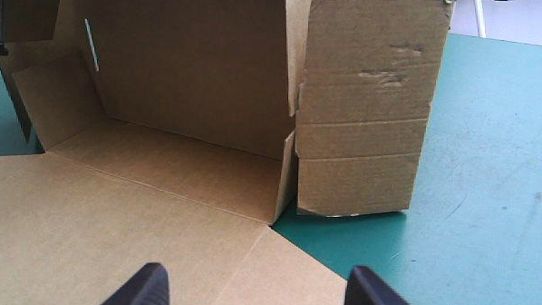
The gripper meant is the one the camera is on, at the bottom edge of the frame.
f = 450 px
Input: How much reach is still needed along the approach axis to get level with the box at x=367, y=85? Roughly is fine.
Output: 23 centimeters
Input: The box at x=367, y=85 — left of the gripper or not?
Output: no
